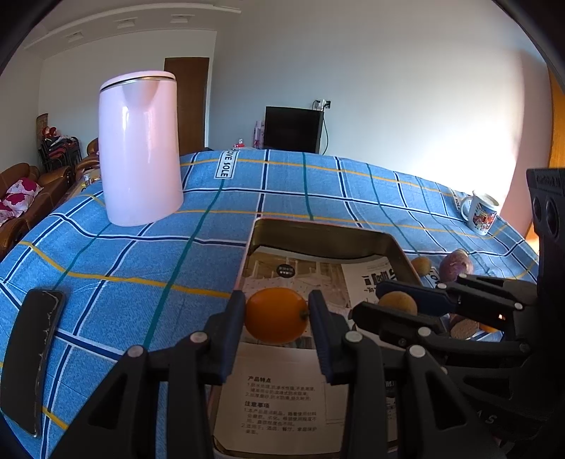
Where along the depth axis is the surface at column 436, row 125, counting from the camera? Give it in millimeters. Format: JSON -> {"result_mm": 875}
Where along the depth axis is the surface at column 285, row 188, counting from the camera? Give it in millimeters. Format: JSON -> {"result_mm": 390}
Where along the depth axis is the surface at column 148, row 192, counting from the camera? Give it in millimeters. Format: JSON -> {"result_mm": 255}
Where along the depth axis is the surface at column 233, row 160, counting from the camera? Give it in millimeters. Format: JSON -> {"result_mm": 405}
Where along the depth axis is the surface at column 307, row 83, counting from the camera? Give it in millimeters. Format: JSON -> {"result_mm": 1563}
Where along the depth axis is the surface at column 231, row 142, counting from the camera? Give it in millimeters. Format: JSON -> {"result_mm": 3062}
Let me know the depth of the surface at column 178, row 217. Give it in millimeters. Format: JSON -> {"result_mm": 288}
